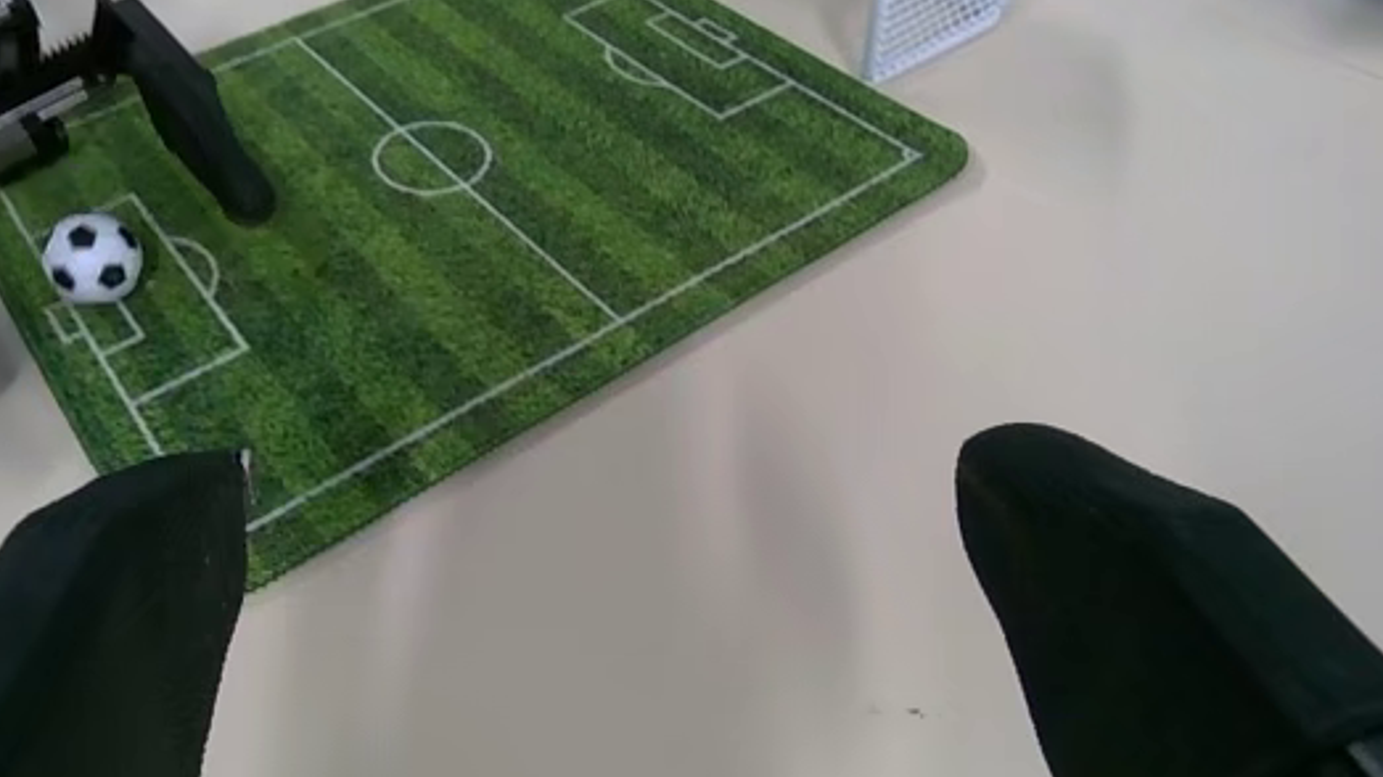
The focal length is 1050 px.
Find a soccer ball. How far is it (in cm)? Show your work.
Pixel: (91, 257)
Endpoints: (43, 257), (141, 257)
Size in pixels = 141 - 43 = 98 px
Actual size: about 2.3 cm
Depth = focal length * actual size / size in pixels = 1050 * 2.3 / 98 = 24.6 cm
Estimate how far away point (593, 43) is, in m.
0.34
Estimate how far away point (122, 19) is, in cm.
26.9
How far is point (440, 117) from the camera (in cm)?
31.1
